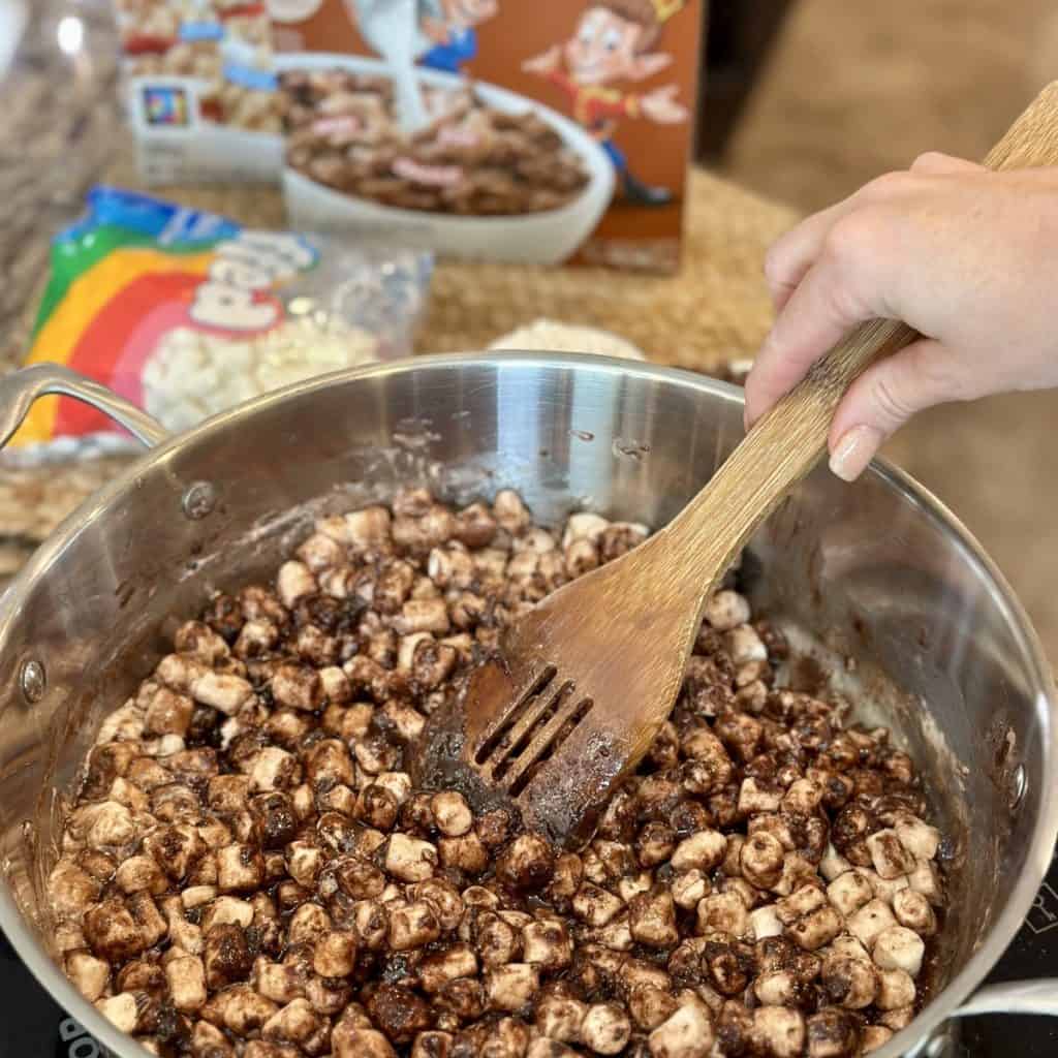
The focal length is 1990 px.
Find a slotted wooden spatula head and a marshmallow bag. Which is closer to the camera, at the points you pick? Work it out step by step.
Slotted wooden spatula head: pixel (572, 695), depth ≈ 68.7 cm
Marshmallow bag: pixel (204, 316), depth ≈ 86.9 cm
Comparison: 68.7 < 86.9
Answer: slotted wooden spatula head
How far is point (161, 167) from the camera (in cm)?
99.5
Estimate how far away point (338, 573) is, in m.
0.748
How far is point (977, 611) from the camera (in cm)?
66.8
